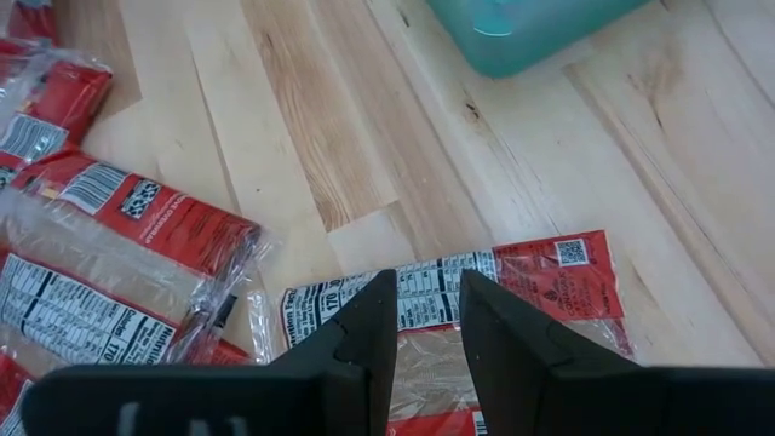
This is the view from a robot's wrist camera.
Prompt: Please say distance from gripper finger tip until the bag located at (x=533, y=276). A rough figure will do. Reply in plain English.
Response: About 8 centimetres from the bag located at (x=533, y=276).

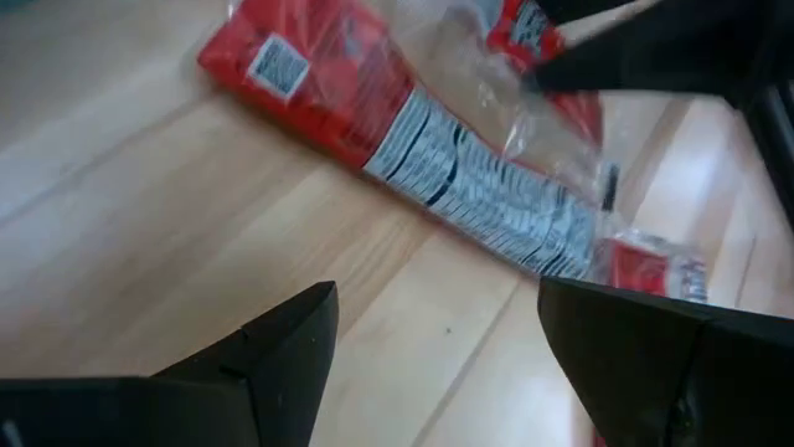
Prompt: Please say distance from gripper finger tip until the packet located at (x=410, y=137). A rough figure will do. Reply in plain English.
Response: About 6 centimetres from the packet located at (x=410, y=137).

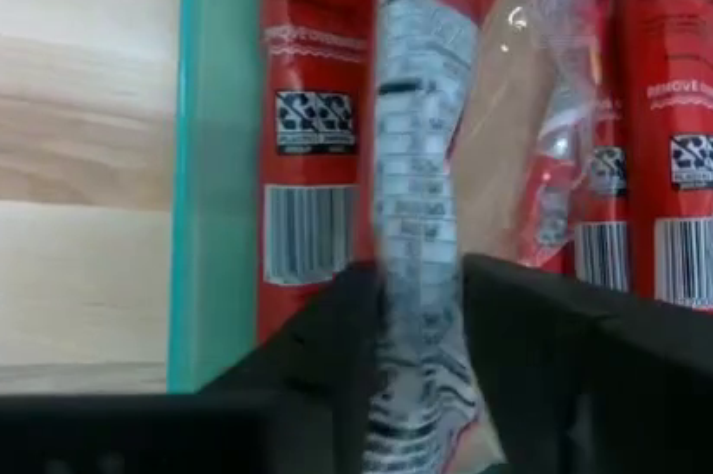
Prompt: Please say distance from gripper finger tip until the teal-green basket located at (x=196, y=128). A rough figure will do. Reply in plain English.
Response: About 9 centimetres from the teal-green basket located at (x=196, y=128).

